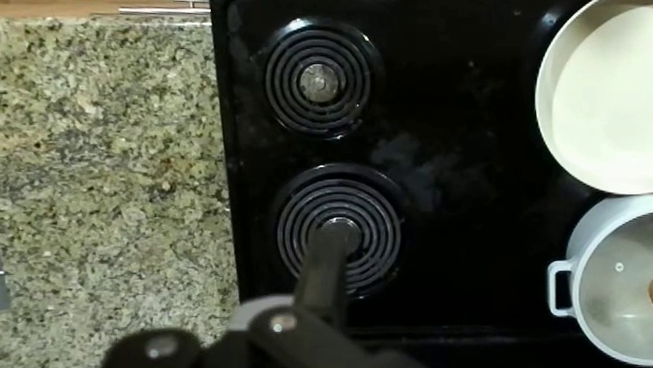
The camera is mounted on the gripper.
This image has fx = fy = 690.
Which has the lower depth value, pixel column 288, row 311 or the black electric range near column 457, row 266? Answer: Pixel column 288, row 311.
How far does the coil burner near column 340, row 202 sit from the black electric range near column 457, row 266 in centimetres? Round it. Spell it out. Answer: Twenty-one centimetres.
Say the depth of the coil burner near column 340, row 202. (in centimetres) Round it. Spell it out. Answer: One hundred two centimetres.
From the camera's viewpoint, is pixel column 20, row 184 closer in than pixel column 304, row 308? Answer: Nope.
